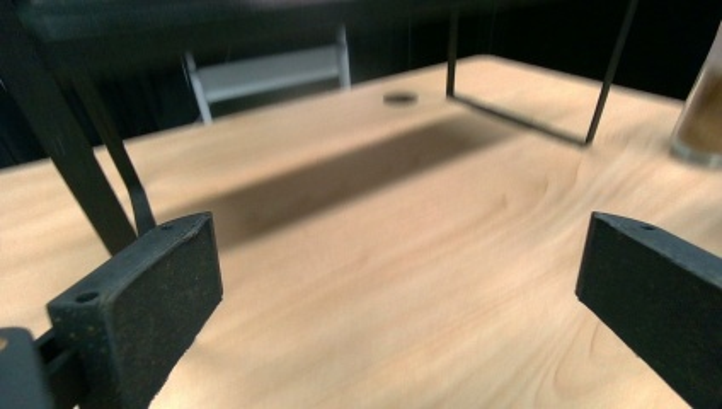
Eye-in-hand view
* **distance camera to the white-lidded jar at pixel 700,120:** 31.9 centimetres
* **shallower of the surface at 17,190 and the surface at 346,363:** the surface at 346,363
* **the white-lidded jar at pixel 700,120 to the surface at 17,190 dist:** 61.0 centimetres
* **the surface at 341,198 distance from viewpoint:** 29.9 centimetres
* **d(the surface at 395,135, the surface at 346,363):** 26.2 centimetres
